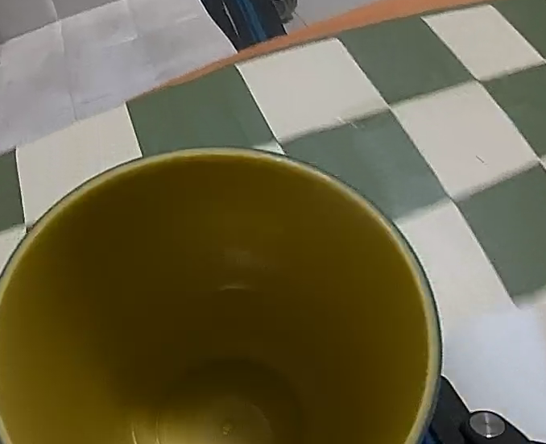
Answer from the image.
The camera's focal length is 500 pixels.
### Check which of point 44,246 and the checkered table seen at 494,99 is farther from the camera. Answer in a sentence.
Of point 44,246 and the checkered table seen at 494,99, the camera is farther from the checkered table seen at 494,99.

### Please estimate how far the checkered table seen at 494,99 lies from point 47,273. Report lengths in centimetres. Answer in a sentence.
The checkered table seen at 494,99 and point 47,273 are 32.2 cm apart.

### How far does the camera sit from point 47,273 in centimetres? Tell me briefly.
Along the camera's viewing axis, point 47,273 is 8.6 cm out.

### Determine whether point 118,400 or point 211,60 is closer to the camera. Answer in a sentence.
Measured from the camera, the closer of point 118,400 and point 211,60 is point 118,400.

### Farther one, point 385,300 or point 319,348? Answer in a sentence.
Given point 385,300 and point 319,348, the farther one from the lens is point 319,348.

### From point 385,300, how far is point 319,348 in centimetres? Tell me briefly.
Point 385,300 and point 319,348 are 3.2 cm apart.

